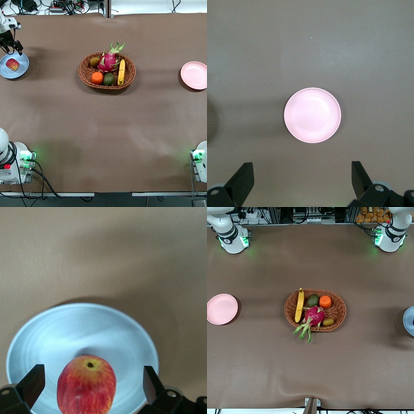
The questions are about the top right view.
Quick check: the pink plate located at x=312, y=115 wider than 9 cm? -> Yes.
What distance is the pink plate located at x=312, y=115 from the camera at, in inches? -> The camera is 23.4 in from the pink plate located at x=312, y=115.
